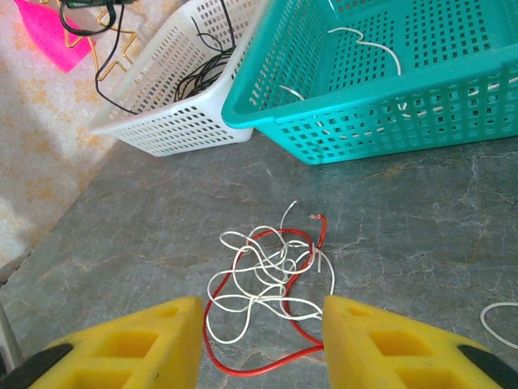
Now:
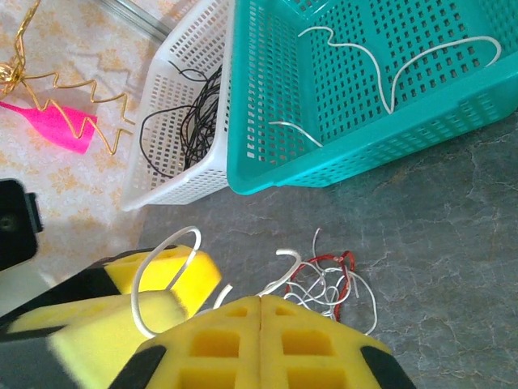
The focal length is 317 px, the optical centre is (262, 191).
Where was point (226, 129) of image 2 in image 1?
[233, 75]
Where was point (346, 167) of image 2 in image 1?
[346, 141]
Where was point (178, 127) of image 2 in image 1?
[174, 86]
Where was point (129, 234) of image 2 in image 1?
[80, 177]
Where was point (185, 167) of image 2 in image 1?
hidden
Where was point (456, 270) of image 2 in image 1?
[430, 267]
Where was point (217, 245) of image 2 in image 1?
[176, 201]
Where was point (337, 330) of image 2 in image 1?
on the gripper
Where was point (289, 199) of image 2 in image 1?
[270, 172]
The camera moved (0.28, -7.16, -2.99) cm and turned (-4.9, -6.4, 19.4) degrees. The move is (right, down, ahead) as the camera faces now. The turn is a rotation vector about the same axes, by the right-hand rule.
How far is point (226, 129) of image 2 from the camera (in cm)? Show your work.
Match in image 1: (233, 75)
Lens distortion: small
Without the rotation = (233, 75) rotated by (4.9, 6.4, -19.4) degrees = (225, 56)
Disparity in y = 56 − 129 = -73 px
Pixels from centre = 56 − 191 = -135 px
Depth = (focal length × move down − pixels from centre × move ahead) ÷ disparity = (317 × (-7.16) − (-135) × (-2.99)) ÷ (-73) = (-2269.72 − 403.65) ÷ (-73) = -2673.37 ÷ (-73) = 36.6 cm
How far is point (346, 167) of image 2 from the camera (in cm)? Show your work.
Match in image 1: (346, 141)
Lens distortion: small
Without the rotation = (346, 141) rotated by (4.9, 6.4, -19.4) degrees = (359, 78)
Disparity in y = 78 − 167 = -89 px
Pixels from centre = 78 − 191 = -113 px
Depth = (focal length × move down − pixels from centre × move ahead) ÷ disparity = (317 × (-7.16) − (-113) × (-2.99)) ÷ (-89) = (-2269.72 − 337.87) ÷ (-89) = -2607.59 ÷ (-89) = 29.3 cm
